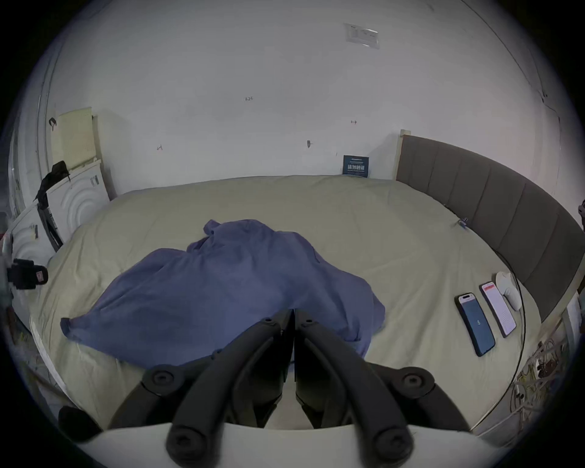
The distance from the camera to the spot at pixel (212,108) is 74.7 centimetres.
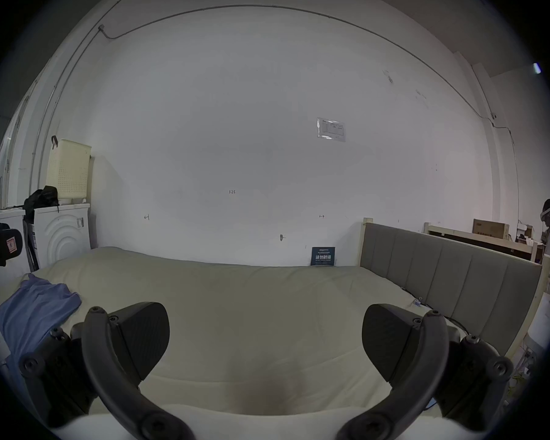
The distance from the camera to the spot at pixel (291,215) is 113.8 centimetres.
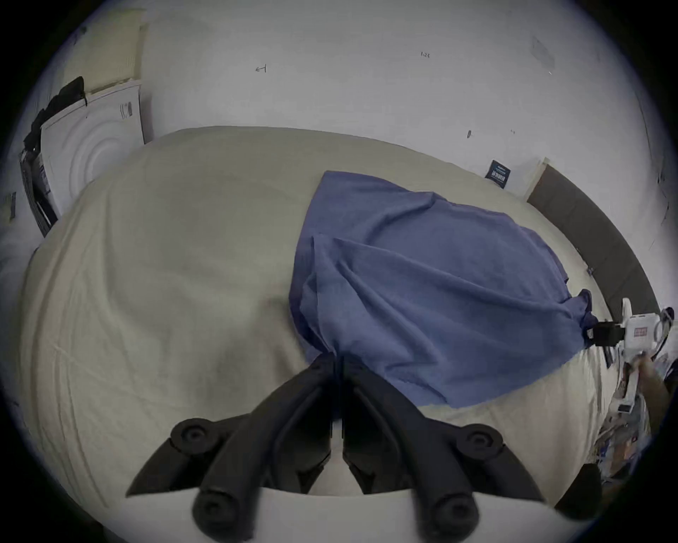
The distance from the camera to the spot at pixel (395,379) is 15.4 centimetres.
